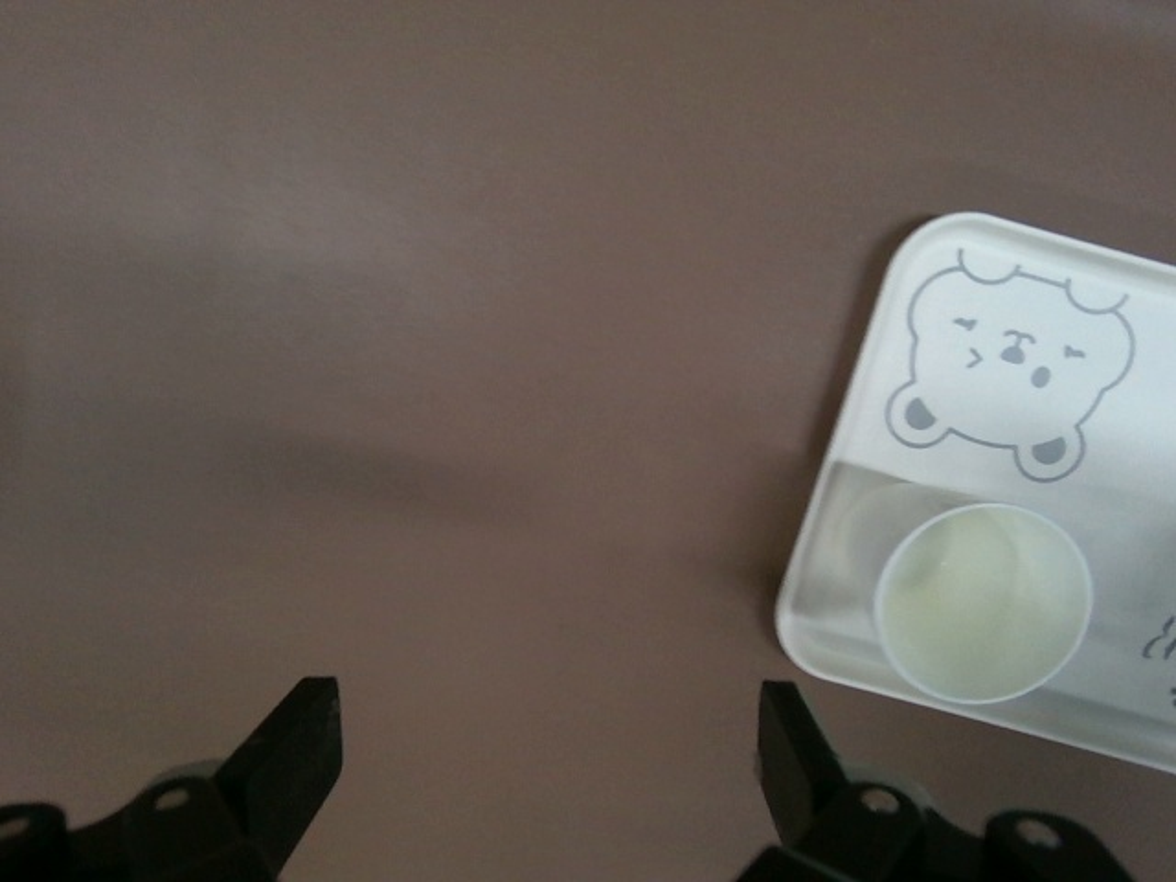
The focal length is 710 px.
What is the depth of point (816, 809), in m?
0.11
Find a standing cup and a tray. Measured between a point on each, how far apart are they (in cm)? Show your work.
Standing cup: pixel (983, 605), depth ≈ 33.1 cm
Tray: pixel (1149, 441), depth ≈ 32.5 cm
Difference in the image plane ≈ 10.6 cm
Depth difference = 33.1 − 32.5 = 0.6 cm
Straight-line distance = √(difference in the image plane² + depth difference²) = √(10.6² + 0.6²) = 10.6 cm
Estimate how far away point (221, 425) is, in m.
0.34
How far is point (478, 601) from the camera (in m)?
0.35
